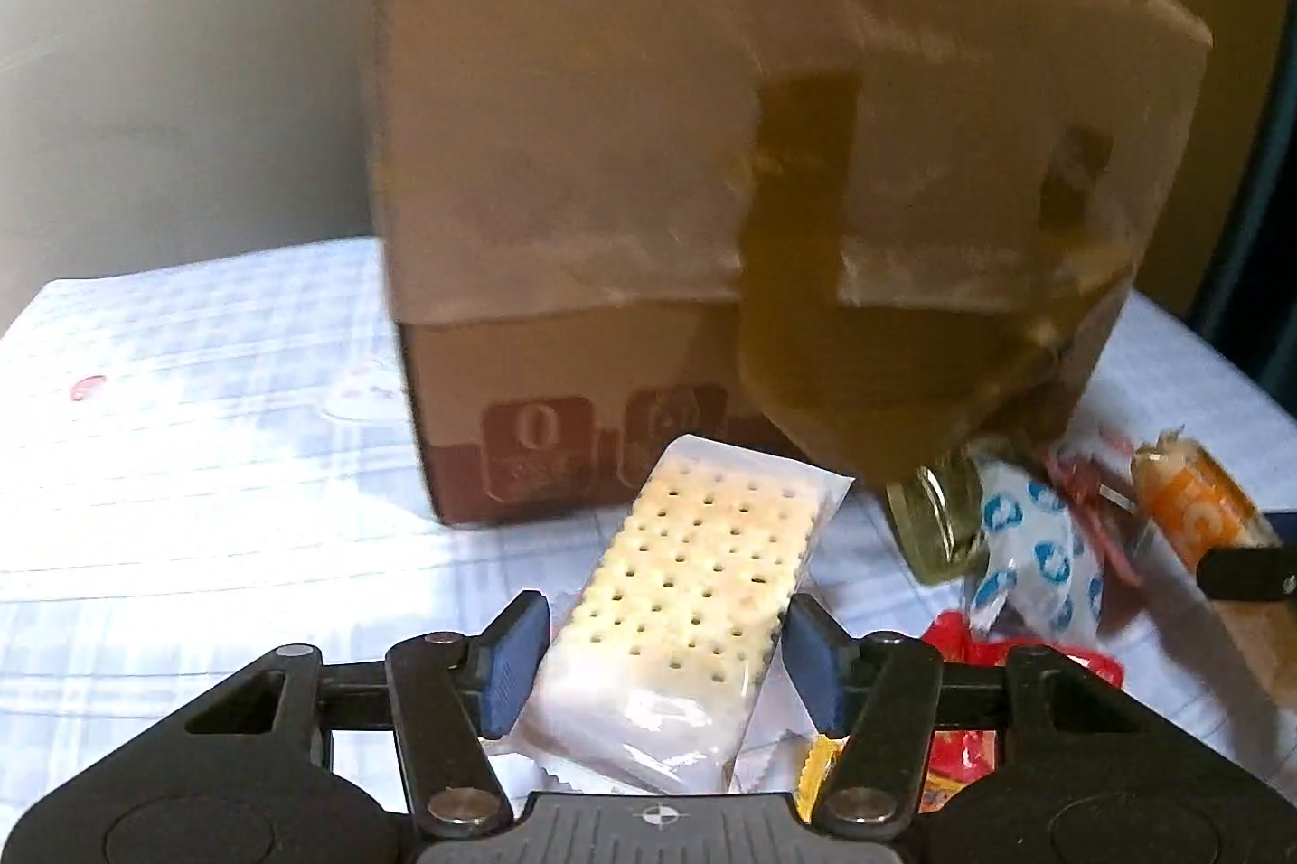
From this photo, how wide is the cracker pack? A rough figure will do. Probably around 4 centimeters.
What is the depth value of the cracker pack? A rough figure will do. 14 centimeters or so.
